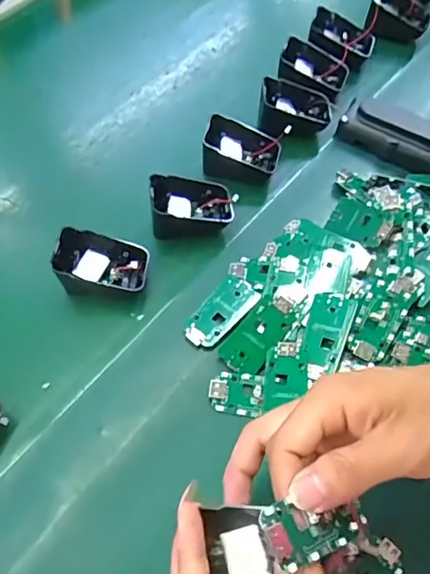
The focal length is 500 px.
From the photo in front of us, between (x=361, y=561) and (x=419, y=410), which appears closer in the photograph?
(x=419, y=410)

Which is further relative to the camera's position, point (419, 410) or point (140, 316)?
point (140, 316)

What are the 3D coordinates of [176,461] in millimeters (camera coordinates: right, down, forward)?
(-26, 121, 328)

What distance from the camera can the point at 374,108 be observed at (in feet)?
1.59

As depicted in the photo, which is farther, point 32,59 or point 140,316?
point 32,59

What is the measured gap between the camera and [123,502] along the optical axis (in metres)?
0.31

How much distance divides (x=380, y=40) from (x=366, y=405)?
499mm

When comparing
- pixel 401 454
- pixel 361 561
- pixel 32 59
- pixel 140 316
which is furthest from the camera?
pixel 32 59

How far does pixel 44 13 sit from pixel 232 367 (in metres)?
0.59

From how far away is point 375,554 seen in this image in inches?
11.58

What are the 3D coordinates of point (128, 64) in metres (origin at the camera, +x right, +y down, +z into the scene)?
(-0.139, -0.346, 0.863)

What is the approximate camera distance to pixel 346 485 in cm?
22.1

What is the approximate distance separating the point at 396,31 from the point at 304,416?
517mm

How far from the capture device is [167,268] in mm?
418

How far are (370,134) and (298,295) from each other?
203 mm

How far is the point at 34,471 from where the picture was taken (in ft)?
1.04

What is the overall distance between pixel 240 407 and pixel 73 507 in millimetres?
129

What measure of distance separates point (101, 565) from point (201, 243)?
0.26 m

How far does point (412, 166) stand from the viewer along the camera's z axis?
481 millimetres

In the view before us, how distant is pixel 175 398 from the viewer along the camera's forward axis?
347 mm

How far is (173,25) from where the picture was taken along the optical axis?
2.872 ft

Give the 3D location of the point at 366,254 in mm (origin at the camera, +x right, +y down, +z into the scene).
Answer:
(118, -21, 397)

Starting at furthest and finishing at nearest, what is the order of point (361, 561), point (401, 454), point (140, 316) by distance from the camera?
point (140, 316)
point (361, 561)
point (401, 454)
